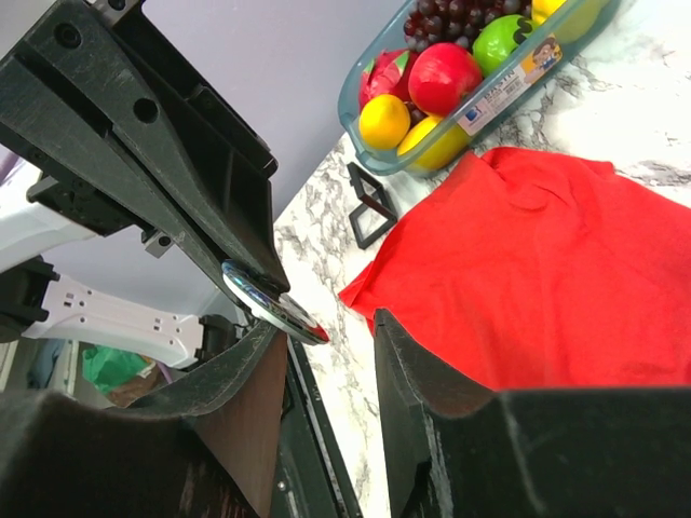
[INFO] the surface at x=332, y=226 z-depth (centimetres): 69.3
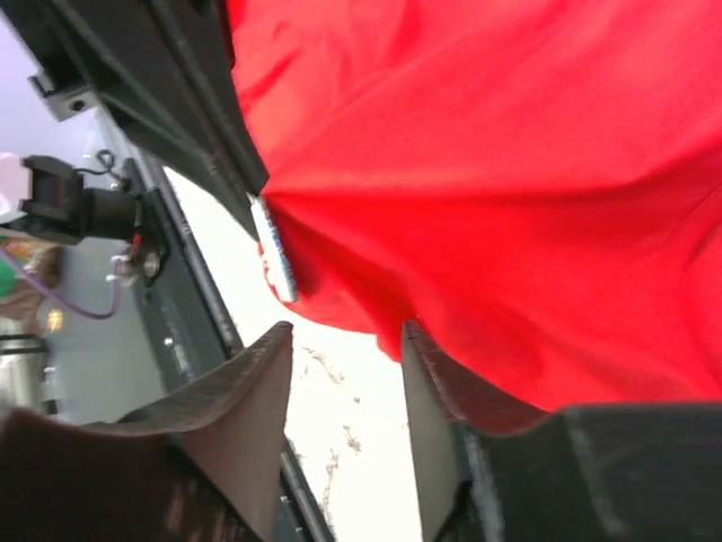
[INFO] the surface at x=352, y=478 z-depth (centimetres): 30.7
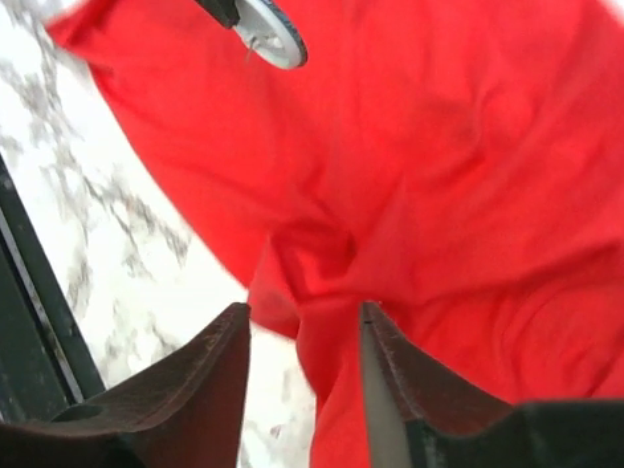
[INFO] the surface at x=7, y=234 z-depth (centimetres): 47.7
